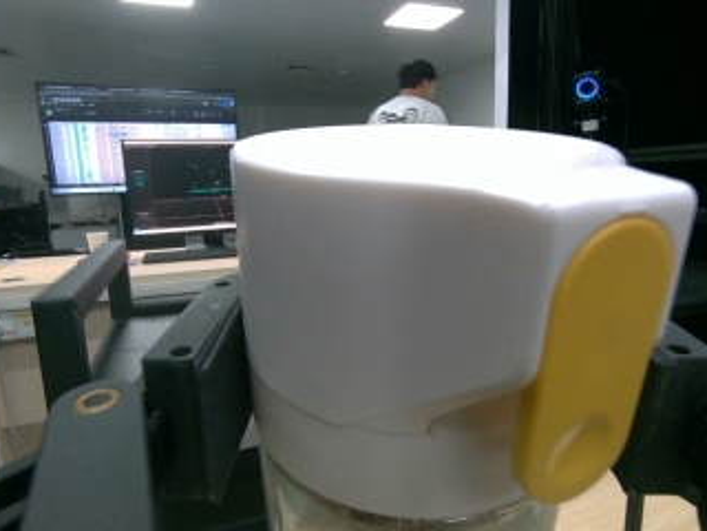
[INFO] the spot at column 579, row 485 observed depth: 6 centimeters
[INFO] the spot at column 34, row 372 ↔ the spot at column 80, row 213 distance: 277 centimeters
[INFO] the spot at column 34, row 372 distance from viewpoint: 137 centimeters
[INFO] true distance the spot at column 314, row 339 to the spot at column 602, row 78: 127 centimeters
